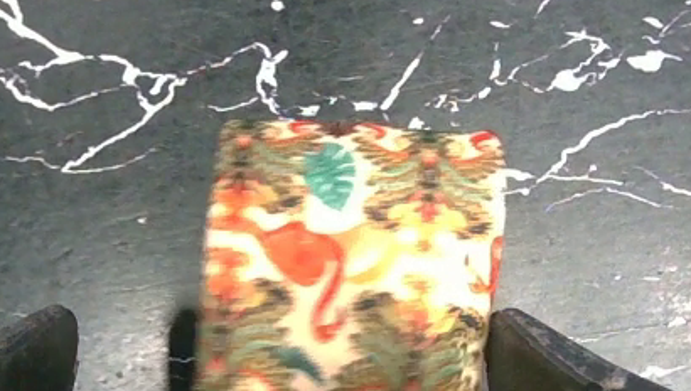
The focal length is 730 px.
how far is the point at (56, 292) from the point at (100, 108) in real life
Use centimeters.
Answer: 5.2 cm
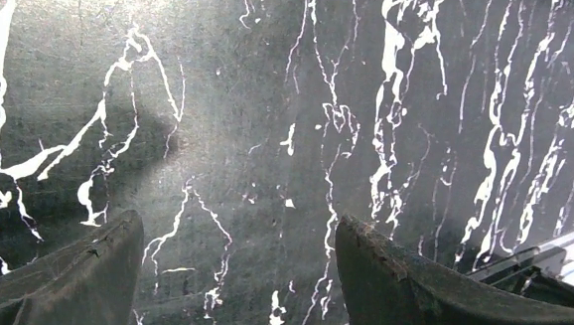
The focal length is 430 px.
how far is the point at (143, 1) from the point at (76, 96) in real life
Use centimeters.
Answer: 4.3 cm
